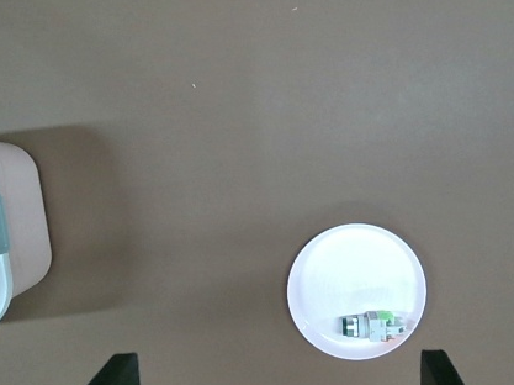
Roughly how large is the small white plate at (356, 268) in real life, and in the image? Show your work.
Actual size ≈ 18.4 cm
Edges: (318, 348), (394, 234)
Size in the image = sqrt((394 - 318)^2 + (348 - 234)^2) = 137 px
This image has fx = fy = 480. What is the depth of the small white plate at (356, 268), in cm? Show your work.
Depth = focal length * actual size / size in the image = 480 * 18.4 / 137 = 64.5 cm
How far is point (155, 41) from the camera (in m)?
0.627
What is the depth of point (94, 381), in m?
0.130
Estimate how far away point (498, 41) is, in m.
0.622
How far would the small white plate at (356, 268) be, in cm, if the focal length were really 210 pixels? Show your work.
Depth = focal length * actual size / size in the image = 210 * 18.4 / 137 = 28.2 cm
